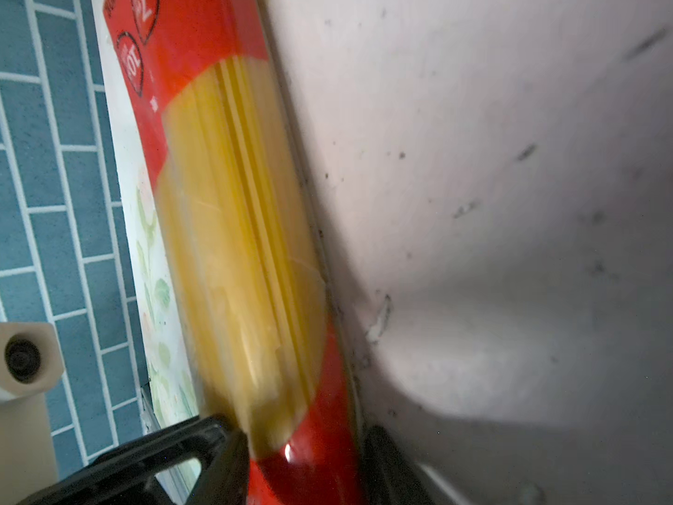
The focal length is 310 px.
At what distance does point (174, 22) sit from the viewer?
0.09 metres

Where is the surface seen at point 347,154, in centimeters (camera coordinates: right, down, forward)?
(0.3, -2.5, 8.8)

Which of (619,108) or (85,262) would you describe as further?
(85,262)

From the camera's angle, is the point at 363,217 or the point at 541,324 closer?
the point at 541,324

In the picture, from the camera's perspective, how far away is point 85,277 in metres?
0.36

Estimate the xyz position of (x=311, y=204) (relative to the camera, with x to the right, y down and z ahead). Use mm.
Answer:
(-8, -14, 101)

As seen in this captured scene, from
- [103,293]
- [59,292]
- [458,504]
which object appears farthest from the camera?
[103,293]

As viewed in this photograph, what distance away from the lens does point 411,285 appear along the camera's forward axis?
80 mm

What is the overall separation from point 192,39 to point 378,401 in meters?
0.11

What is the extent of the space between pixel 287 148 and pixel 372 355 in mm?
62

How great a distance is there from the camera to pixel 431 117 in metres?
0.07

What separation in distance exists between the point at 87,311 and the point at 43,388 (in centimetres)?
33.1

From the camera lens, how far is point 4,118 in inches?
11.34

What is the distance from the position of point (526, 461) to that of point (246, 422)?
0.220 feet

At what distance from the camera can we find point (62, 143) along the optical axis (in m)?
0.33

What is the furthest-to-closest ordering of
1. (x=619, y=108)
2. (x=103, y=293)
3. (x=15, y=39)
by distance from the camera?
(x=103, y=293) > (x=15, y=39) > (x=619, y=108)

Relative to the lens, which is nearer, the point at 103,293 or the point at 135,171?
the point at 135,171

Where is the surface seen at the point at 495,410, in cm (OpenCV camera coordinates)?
(3.3, 3.2, 7.0)

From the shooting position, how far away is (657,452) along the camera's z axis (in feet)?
0.17

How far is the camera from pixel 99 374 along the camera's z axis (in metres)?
0.40

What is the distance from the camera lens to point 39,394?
11.5cm

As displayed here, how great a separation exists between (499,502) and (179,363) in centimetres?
26.0

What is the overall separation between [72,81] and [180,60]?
363mm
